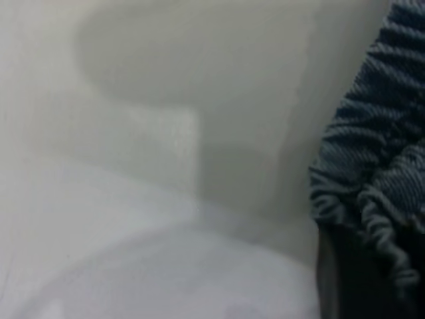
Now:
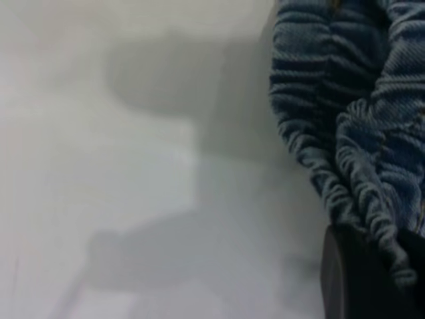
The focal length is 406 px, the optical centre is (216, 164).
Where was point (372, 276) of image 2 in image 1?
on the gripper
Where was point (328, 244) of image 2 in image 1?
on the gripper
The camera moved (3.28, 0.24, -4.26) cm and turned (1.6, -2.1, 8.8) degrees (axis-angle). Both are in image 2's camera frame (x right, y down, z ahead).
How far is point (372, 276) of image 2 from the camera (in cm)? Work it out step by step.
Same point in image 1: it moves with the camera, so can't triangulate
Depth ~ 9.7 cm
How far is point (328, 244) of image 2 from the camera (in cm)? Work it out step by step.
Same point in image 1: it moves with the camera, so can't triangulate
Depth ~ 12.3 cm
